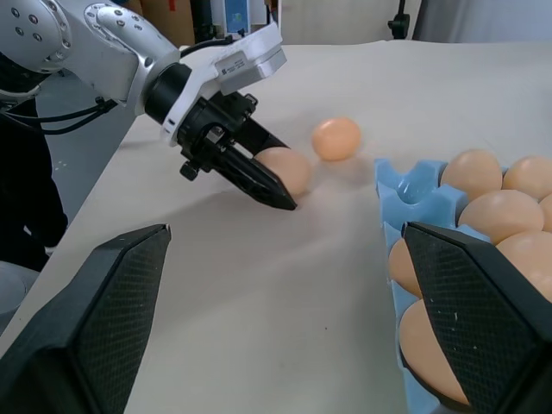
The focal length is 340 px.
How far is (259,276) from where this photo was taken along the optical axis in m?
0.228

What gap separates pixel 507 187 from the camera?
240 mm

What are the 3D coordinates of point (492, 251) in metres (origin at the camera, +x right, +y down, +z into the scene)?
(0.049, 0.010, 0.073)

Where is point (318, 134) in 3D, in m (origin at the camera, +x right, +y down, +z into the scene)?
(0.044, -0.066, 0.310)

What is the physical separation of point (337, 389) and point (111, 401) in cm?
13.8

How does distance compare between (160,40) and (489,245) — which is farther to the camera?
(160,40)

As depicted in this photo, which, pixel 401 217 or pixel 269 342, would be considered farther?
pixel 401 217

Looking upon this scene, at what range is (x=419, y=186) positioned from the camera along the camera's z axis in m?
0.259

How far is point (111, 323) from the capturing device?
65mm

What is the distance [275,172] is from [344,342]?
129 mm

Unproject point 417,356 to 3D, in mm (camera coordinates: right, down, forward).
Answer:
(61, 62, 139)

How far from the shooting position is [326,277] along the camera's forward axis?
0.746 feet

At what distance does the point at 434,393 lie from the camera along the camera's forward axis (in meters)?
0.138

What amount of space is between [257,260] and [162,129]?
0.117 metres

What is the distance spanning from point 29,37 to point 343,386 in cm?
28.7

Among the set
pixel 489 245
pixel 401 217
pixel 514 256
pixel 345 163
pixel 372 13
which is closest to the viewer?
pixel 489 245

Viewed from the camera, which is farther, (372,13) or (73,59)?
(372,13)

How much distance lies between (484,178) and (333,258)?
0.388 feet

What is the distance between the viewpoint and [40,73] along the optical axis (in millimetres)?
251

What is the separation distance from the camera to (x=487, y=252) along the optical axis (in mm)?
73

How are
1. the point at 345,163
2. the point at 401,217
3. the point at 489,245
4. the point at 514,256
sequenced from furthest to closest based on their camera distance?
the point at 345,163 > the point at 401,217 > the point at 514,256 > the point at 489,245

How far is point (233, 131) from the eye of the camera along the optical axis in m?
0.244

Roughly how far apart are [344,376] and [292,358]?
0.094 feet
